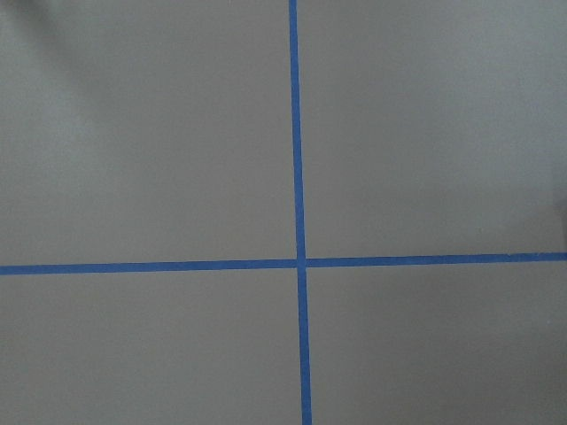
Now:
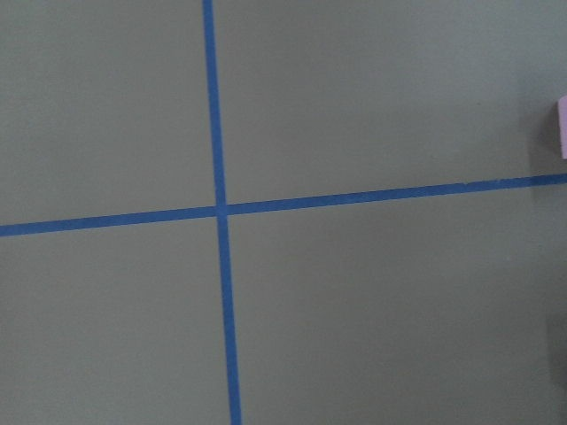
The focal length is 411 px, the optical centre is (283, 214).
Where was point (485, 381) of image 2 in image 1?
out of view
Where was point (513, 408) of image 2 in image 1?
out of view
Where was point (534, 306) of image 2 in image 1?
out of view
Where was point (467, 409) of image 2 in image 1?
out of view
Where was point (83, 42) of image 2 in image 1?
out of view
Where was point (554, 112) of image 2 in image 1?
out of view
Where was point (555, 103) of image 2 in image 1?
out of view
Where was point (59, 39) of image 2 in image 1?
out of view
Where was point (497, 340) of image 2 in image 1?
out of view
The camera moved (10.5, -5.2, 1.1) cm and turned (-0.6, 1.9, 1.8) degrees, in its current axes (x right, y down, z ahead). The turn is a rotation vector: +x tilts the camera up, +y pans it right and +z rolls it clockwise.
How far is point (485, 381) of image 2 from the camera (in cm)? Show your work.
Match in image 1: out of view, so can't triangulate
Depth by eye ≈ 38.1 cm
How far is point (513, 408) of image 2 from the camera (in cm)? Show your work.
Match in image 1: out of view, so can't triangulate
Depth by eye ≈ 38.0 cm
